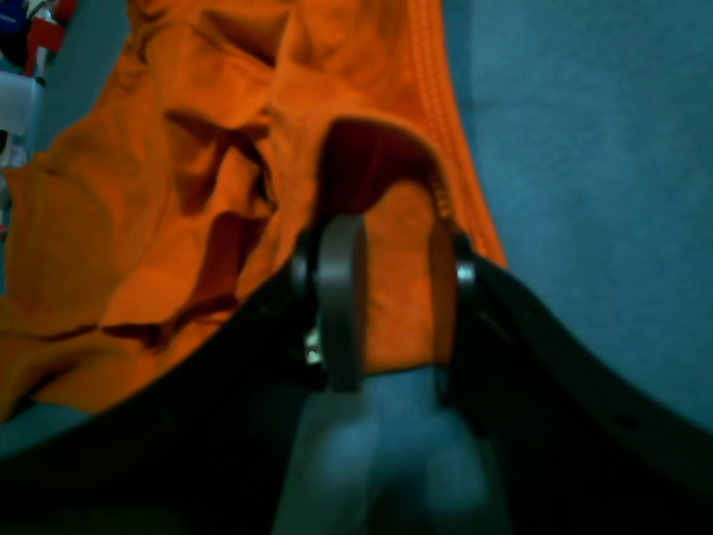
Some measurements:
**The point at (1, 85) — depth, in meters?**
0.522 meters

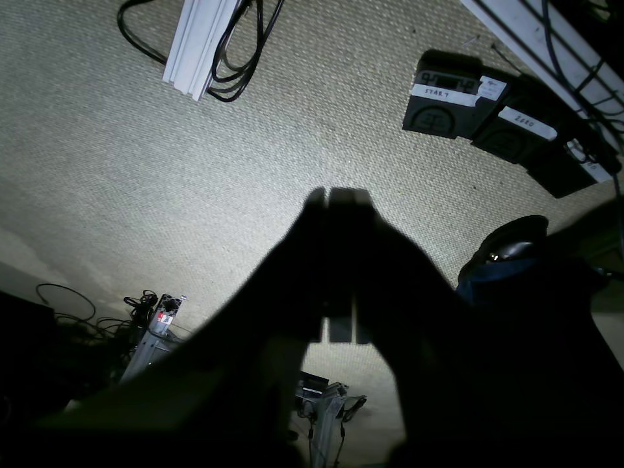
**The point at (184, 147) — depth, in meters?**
0.710 meters

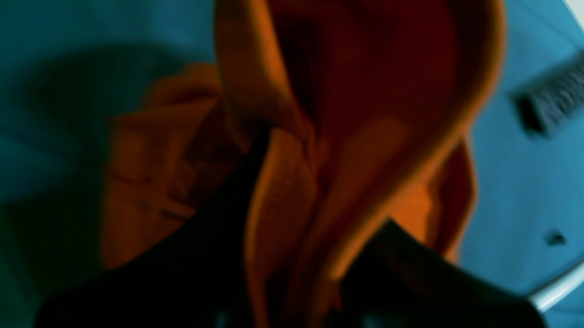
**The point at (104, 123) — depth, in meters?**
0.162 meters

